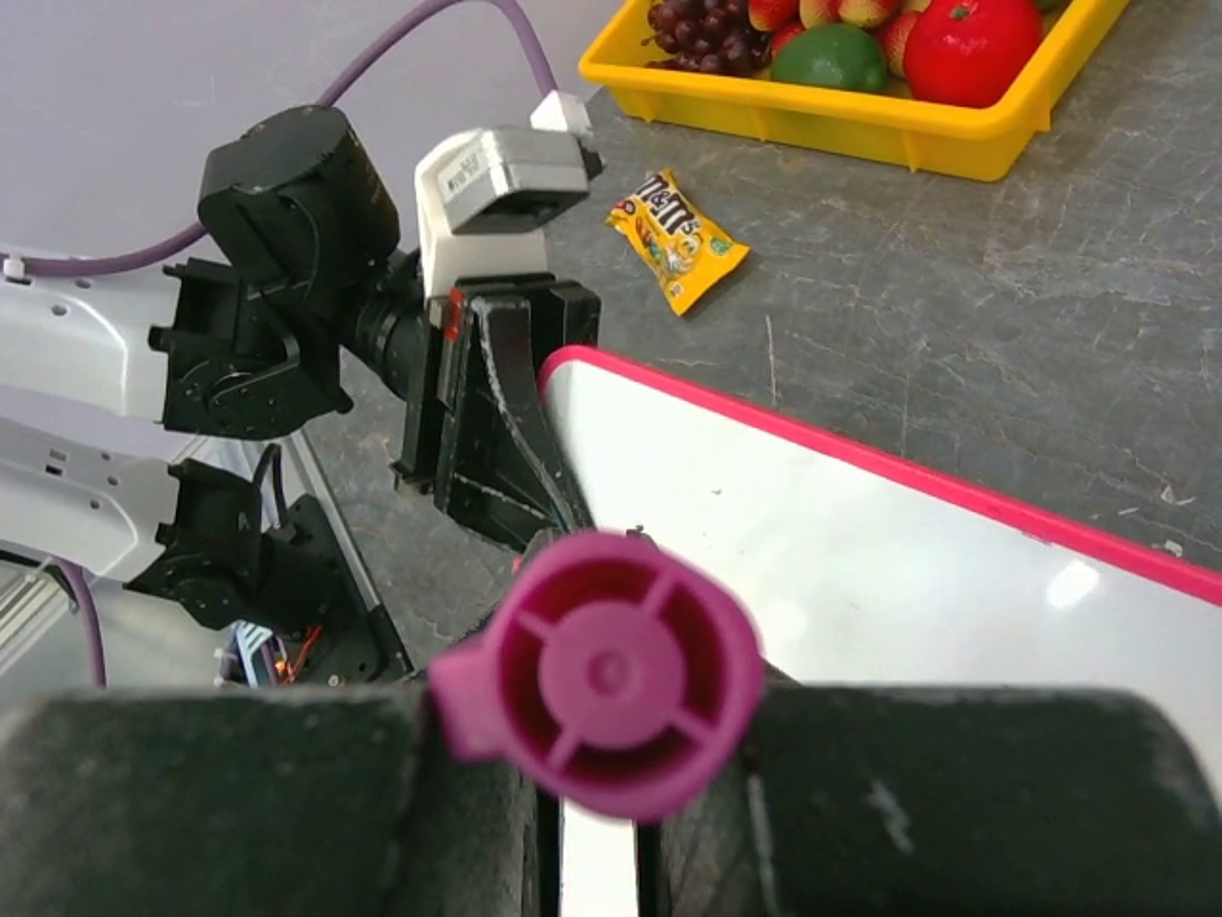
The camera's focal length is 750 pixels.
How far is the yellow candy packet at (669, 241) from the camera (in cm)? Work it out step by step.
Actual size ≈ 5.4 cm
Edge pixels: (645, 263), (702, 212)
Apparent size = √((702 - 645)² + (263 - 212)²) = 76 px
Depth = focal length × actual size / apparent size = 750 × 5.4 / 76 = 53.3 cm
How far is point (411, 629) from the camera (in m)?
0.519
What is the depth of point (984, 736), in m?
0.034
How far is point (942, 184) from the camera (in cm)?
46.8
